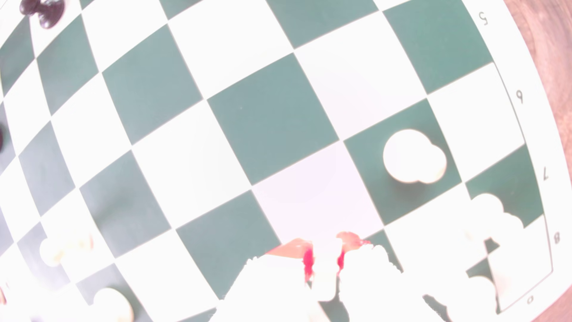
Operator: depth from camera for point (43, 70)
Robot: 13.1 centimeters
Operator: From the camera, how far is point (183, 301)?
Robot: 14.3 centimeters
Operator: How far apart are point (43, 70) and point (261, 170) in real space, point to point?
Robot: 12.4 centimeters
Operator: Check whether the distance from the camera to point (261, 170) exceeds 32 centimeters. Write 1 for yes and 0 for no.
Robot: 0
